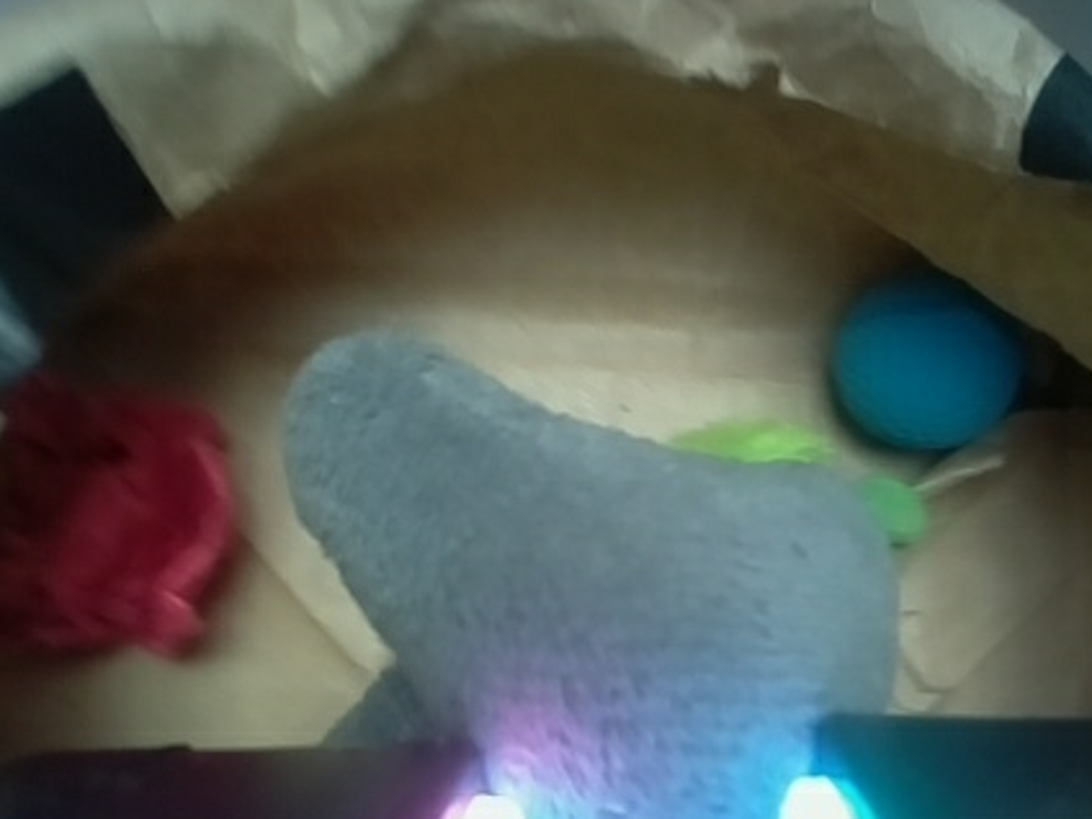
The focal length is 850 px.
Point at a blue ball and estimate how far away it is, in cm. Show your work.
Location: (931, 364)
Edges: (845, 315), (999, 418)
Size in pixels = √((999 − 845)² + (418 − 315)²) = 185 px
Physical size ≈ 4.0 cm
Distance = focal length × physical size / size in pixels = 850 × 4.0 / 185 = 18.4 cm
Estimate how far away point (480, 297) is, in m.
0.197
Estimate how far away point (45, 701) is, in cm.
17.5
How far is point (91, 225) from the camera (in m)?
0.103
